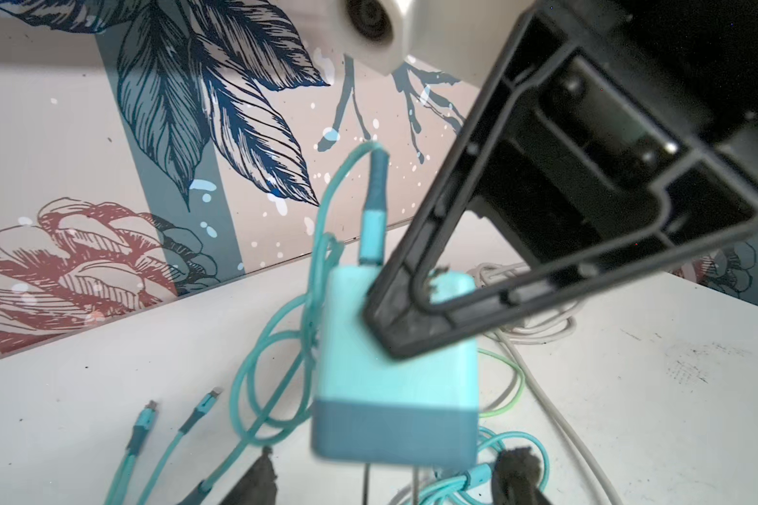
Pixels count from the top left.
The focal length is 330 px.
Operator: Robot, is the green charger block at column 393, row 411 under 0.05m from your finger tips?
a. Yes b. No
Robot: a
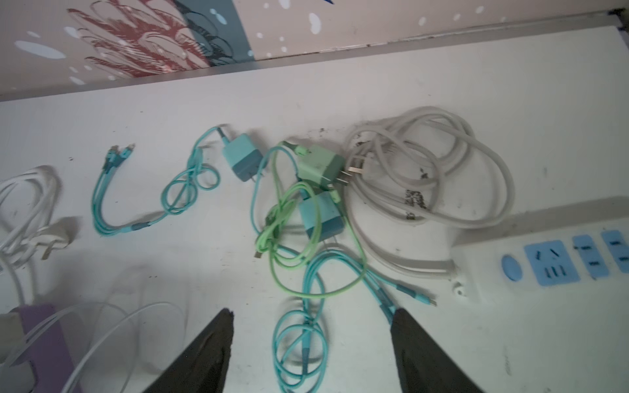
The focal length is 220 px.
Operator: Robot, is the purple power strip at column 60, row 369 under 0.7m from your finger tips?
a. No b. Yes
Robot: b
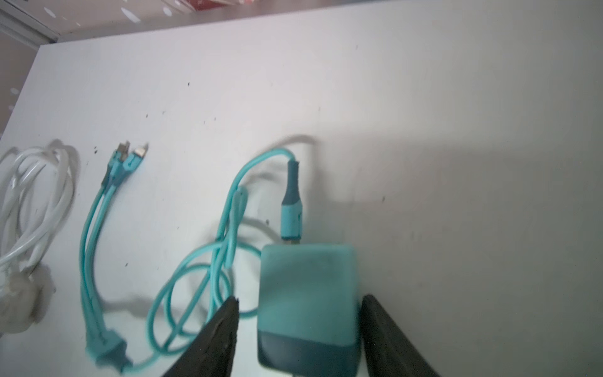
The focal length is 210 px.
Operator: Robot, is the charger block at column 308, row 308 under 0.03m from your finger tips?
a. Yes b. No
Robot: a
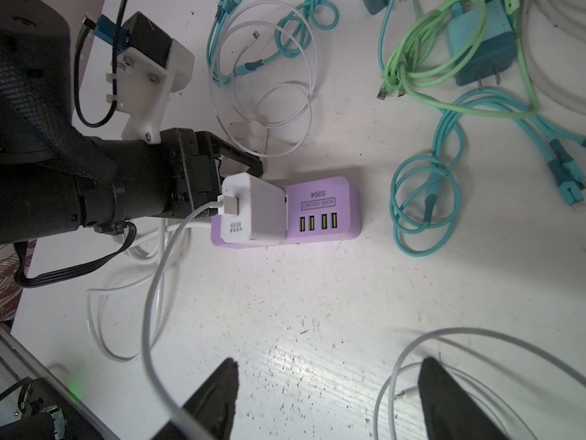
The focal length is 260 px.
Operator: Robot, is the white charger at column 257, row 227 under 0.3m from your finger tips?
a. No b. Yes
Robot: b
